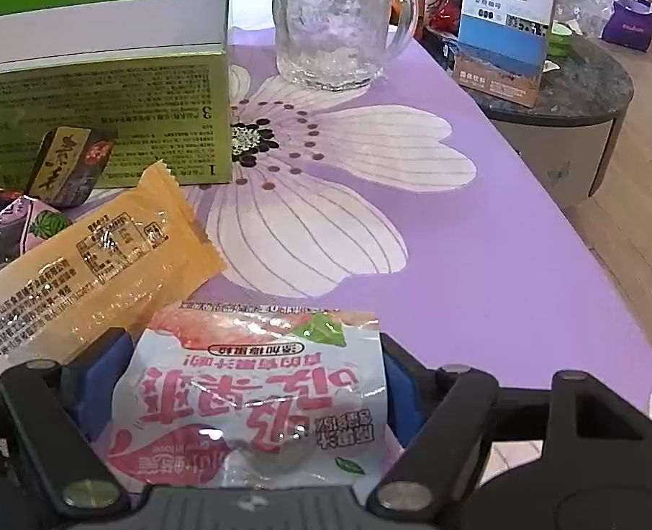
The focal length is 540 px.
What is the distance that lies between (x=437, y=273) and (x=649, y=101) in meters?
2.043

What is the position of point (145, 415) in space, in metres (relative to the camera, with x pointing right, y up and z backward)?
(-0.038, -0.034, -0.109)

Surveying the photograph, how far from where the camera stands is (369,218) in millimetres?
244

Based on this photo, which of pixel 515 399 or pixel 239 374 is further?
pixel 239 374

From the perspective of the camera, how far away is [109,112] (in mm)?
223

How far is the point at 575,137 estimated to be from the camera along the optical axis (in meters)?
0.803

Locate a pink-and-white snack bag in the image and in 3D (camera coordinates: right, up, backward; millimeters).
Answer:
[250,394], at (-16, -28, -113)

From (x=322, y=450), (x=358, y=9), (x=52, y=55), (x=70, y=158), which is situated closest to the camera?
(x=322, y=450)

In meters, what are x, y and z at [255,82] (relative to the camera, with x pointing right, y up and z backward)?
(-0.047, 0.124, -0.347)

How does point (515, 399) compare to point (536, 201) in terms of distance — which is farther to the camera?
point (536, 201)

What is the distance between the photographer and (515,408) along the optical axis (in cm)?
8.9

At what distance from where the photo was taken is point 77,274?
163mm

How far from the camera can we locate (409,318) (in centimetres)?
20.1

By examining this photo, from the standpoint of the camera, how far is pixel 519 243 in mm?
237

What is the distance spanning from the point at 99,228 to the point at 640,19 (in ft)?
8.742

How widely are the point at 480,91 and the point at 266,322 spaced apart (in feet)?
2.519

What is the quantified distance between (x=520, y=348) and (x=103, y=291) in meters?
0.151

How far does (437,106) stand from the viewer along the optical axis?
334 millimetres
